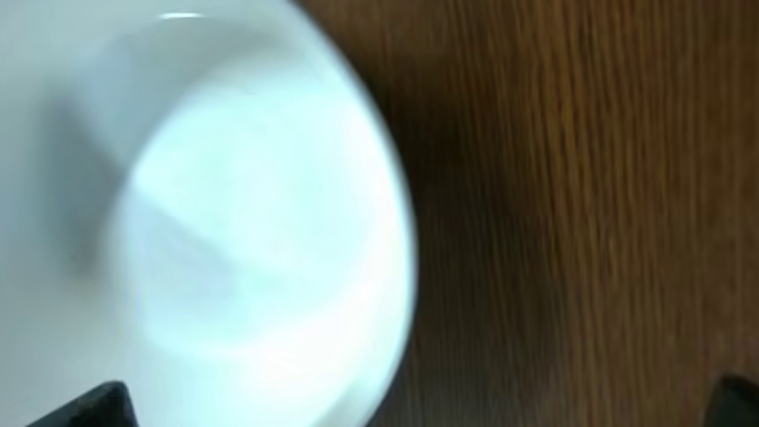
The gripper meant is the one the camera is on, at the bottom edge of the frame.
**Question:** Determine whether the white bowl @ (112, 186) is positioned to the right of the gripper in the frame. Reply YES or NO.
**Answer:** NO

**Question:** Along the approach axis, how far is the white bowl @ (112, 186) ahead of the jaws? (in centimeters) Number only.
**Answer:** 7.7

